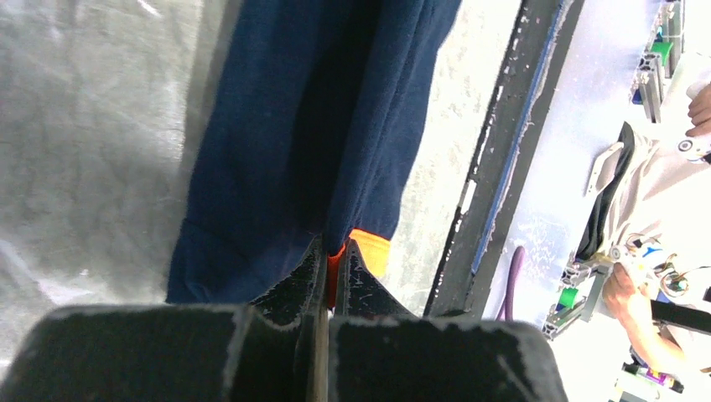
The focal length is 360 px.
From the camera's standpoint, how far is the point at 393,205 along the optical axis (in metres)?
0.231

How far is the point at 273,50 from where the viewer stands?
14.4 centimetres

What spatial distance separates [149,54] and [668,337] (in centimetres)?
115.2

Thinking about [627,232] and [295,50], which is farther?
[627,232]

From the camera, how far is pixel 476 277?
376mm

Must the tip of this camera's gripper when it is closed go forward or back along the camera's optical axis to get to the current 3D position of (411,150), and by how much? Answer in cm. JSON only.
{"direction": "forward", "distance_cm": 8.4}

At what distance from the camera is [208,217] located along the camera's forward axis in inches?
5.80

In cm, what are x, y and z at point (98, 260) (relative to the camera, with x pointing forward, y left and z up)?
(12.9, 9.2, -2.0)

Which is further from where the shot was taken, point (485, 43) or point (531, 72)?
point (531, 72)

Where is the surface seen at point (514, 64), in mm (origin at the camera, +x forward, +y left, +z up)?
(308, -137, 119)

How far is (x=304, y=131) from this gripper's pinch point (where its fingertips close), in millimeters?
52

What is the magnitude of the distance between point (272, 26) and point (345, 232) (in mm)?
86

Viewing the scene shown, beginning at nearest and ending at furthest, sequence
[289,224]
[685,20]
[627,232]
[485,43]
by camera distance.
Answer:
[289,224] < [485,43] < [685,20] < [627,232]

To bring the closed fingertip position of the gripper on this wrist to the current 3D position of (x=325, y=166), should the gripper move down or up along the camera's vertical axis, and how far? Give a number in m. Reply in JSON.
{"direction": "up", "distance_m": 0.034}

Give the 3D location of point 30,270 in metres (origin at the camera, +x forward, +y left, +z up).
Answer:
(0.116, 0.105, -0.022)

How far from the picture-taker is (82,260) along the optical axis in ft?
0.412

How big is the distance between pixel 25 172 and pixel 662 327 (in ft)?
3.788

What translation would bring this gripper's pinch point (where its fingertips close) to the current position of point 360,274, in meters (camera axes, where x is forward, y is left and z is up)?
(-0.049, -0.008, -0.002)

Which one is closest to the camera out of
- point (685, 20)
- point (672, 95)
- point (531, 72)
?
point (531, 72)

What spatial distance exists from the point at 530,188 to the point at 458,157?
0.177 meters

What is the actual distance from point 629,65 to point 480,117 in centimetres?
49.7

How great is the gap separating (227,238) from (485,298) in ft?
1.142

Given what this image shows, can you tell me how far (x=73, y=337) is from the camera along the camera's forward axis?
0.106ft

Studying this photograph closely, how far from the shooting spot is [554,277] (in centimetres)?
65.9

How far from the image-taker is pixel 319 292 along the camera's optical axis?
8.9 centimetres

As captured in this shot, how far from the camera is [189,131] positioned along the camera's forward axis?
13.8cm
